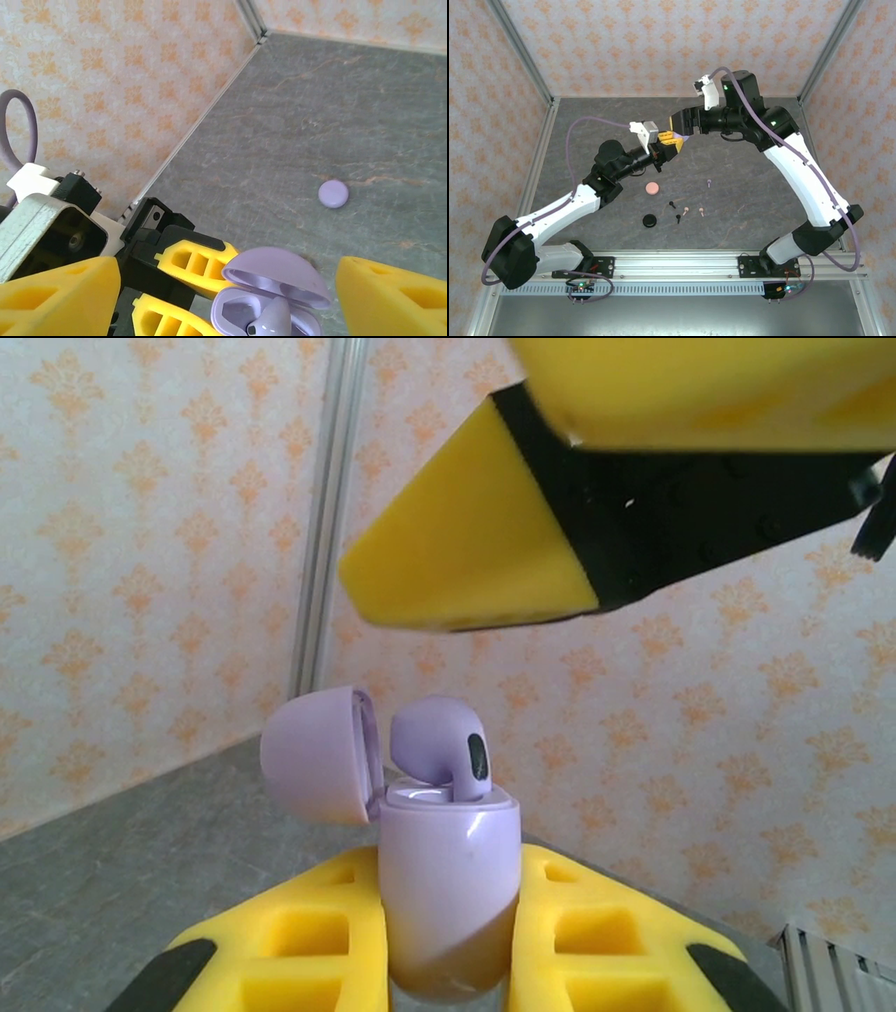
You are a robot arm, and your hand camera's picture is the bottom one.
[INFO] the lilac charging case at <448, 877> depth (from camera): 6.7 cm
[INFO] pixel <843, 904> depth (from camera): 61.1 cm
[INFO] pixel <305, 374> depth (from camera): 69.6 cm
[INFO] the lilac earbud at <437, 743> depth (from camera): 7.6 cm
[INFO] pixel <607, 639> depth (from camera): 66.6 cm
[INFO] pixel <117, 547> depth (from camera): 55.7 cm
